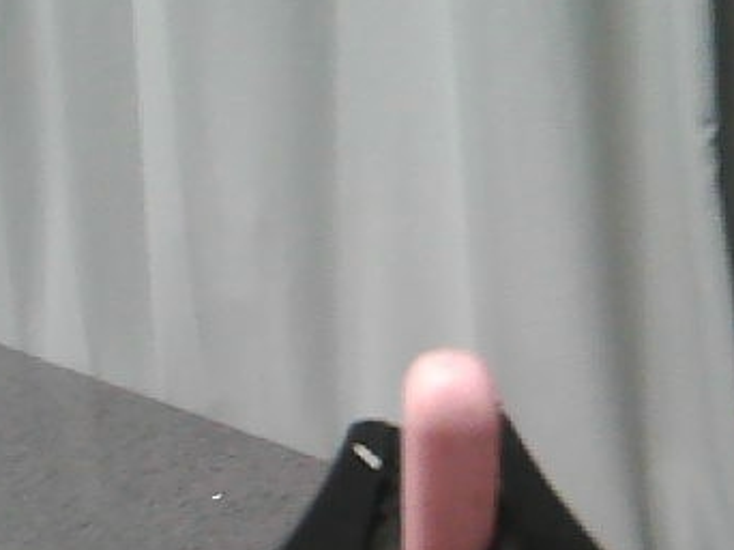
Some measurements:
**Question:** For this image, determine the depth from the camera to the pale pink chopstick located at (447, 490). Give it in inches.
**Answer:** That's 3.4 in.

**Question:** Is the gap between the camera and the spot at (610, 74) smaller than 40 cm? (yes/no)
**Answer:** No

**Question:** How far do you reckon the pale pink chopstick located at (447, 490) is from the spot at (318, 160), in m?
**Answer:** They're about 0.690 m apart.

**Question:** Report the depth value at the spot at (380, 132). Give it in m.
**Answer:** It's roughly 0.723 m from the lens.

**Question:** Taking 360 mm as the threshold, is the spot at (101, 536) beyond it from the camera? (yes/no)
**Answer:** Yes

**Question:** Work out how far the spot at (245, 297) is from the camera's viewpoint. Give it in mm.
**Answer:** I'd estimate 827 mm.

